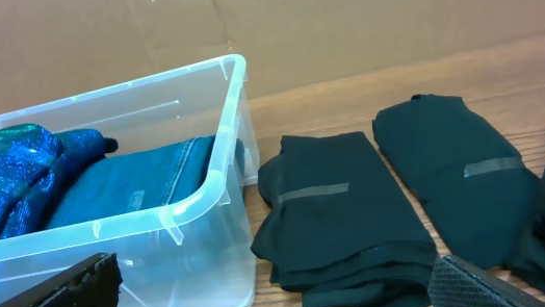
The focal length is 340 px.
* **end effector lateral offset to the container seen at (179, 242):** 2.3 inches to the left.
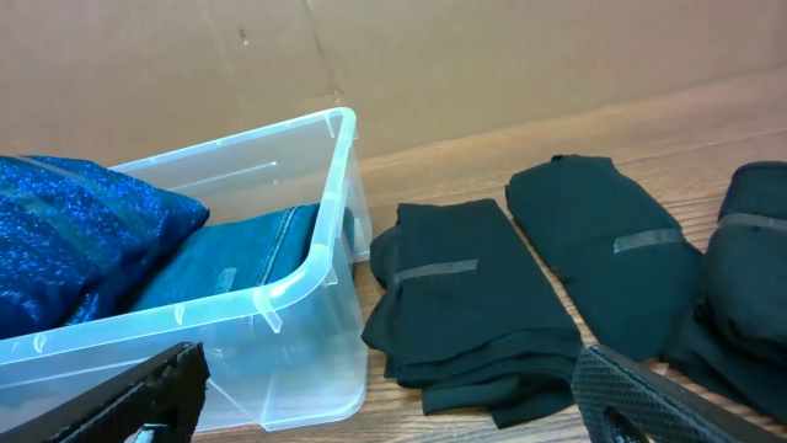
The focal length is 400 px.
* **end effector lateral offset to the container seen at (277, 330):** 2.3 inches to the left.
